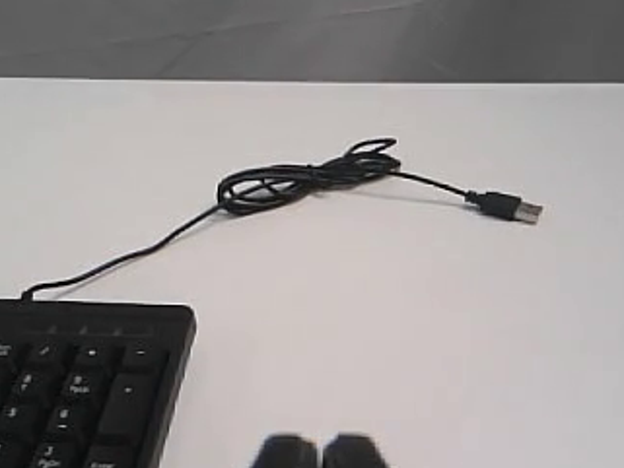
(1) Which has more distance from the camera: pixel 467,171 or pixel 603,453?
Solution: Pixel 467,171.
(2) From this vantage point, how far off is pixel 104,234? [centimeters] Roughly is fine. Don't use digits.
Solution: Fifty centimetres.
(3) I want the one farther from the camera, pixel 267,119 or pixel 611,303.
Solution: Pixel 267,119.
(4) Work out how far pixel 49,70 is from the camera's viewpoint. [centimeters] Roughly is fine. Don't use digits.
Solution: One hundred seventeen centimetres.
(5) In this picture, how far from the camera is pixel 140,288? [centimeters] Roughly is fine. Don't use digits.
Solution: Forty-six centimetres.
